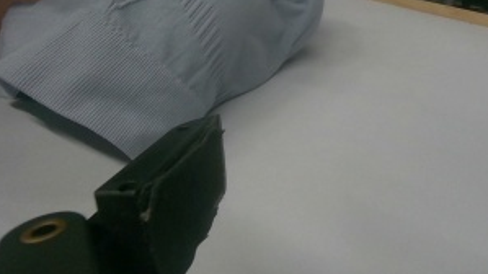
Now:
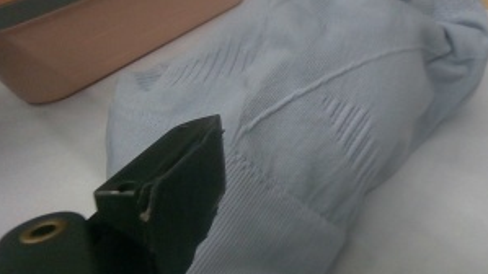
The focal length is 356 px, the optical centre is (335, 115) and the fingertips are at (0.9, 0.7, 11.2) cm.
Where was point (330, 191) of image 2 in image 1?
[184, 58]
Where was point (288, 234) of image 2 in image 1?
[148, 80]
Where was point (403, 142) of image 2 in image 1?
[253, 47]
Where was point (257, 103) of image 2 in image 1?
out of view
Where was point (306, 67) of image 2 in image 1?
out of view
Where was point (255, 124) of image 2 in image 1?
[125, 5]
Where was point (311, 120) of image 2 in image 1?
[169, 7]
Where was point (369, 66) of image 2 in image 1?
out of view
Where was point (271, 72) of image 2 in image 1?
out of view
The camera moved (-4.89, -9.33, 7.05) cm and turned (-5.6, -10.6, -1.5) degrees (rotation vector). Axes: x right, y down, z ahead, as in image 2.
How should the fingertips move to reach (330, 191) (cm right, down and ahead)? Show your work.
In image 1: (184, 58)
Lens distortion: small
Without the rotation = (184, 58) rotated by (5.6, 10.6, 1.5) degrees = (257, 23)
Parallax in y = 23 − 191 = -168 px
Pixels from centre = 23 − 115 = -92 px
Depth = (focal length × move down − pixels from centre × move ahead) ÷ parallax = (356 × (-9.33) − (-92) × 7.05) ÷ (-168) = (-3321.48 − (-648.6)) ÷ (-168) = -2672.88 ÷ (-168) = 15.9 cm
Right of the camera = (x − centre x) × depth ÷ focal length = (330 − 335) × 15.9 ÷ 356 = -0.2 cm
Down from the camera = (y − centre y) × depth ÷ focal length = (191 − 115) × 15.9 ÷ 356 = 3.4 cm
From the fingertips = (right, down, depth) − fingertips = (-0.2, 3.4, 15.9) − (0.9, 0.7, 11.2) = (-1.1, 2.7, 4.7) cm
Between the fingers? no
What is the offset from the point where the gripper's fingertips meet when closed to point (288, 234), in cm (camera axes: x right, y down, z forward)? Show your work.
In image 1: (148, 80)
Lens distortion: small
Without the rotation = (148, 80) rotated by (5.6, 10.6, 1.5) degrees = (225, 44)
Parallax in y = 44 − 234 = -190 px
Pixels from centre = 44 − 115 = -71 px
Depth = (focal length × move down − pixels from centre × move ahead) ÷ parallax = (356 × (-9.33) − (-71) × 7.05) ÷ (-190) = (-3321.48 − (-500.55)) ÷ (-190) = -2820.93 ÷ (-190) = 14.8 cm
Right of the camera = (x − centre x) × depth ÷ focal length = (288 − 335) × 14.8 ÷ 356 = -2.0 cm
Down from the camera = (y − centre y) × depth ÷ focal length = (234 − 115) × 14.8 ÷ 356 = 4.9 cm
From the fingertips = (right, down, depth) − fingertips = (-2.0, 4.9, 14.8) − (0.9, 0.7, 11.2) = (-2.9, 4.2, 3.6) cm
Between the fingers? no
